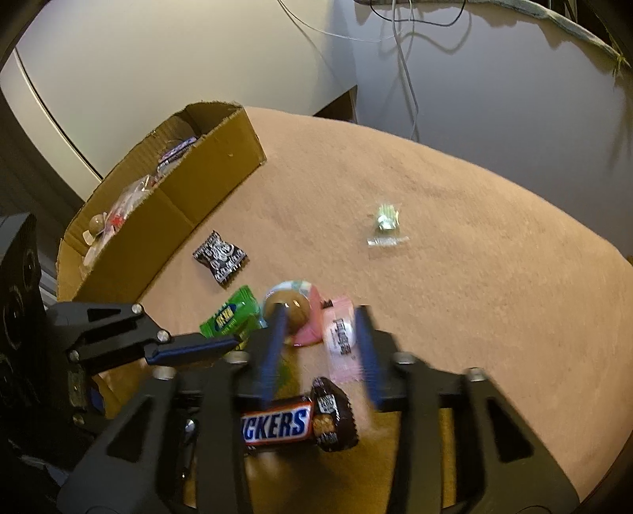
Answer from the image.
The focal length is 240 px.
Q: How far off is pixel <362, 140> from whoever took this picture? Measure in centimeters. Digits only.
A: 21.0
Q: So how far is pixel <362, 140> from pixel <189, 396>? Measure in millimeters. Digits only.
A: 227
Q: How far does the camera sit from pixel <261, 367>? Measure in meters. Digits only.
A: 0.078
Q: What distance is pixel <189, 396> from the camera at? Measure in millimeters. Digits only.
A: 64
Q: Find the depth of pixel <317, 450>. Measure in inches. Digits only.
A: 3.9
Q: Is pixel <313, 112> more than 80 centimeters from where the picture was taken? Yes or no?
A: No
